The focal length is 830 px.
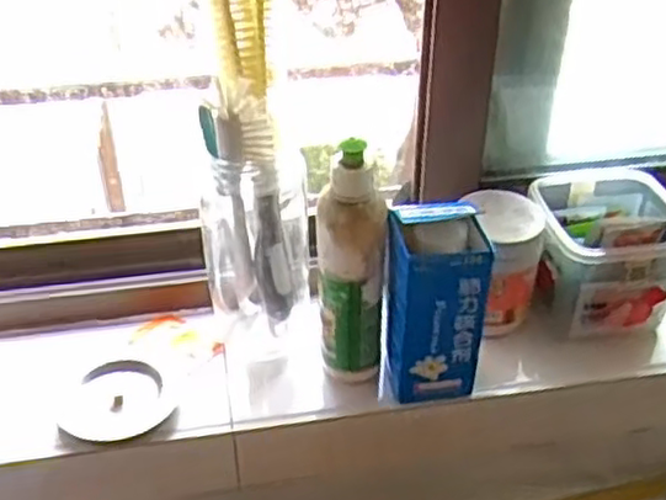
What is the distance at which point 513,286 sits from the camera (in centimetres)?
59.6

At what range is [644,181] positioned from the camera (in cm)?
63.3

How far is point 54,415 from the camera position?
0.551 meters

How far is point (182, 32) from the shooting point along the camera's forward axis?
57.3 centimetres

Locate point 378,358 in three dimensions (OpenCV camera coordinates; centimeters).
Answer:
(3.3, 7.8, 58.9)

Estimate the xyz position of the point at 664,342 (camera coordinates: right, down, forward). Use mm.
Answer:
(294, 83, 727)

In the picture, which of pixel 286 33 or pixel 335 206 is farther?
pixel 286 33

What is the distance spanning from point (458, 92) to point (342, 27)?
10.0cm

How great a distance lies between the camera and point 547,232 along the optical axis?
57.6 centimetres

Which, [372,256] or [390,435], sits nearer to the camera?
[372,256]

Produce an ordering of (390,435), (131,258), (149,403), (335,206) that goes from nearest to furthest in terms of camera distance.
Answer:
1. (335,206)
2. (149,403)
3. (390,435)
4. (131,258)

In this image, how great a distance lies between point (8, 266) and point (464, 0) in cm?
41.3

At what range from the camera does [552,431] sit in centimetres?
62.8

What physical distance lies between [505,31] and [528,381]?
0.277 m

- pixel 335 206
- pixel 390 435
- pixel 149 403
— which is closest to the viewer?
pixel 335 206

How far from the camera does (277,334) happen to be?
61.2cm

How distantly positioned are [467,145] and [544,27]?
9.9 centimetres

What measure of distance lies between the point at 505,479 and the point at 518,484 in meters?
0.014

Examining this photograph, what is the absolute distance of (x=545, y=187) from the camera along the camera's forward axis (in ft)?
2.054

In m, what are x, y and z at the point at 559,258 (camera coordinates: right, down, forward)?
(0.161, 0.006, 0.585)

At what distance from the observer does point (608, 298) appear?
58.7cm

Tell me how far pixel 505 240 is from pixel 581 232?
5.6cm
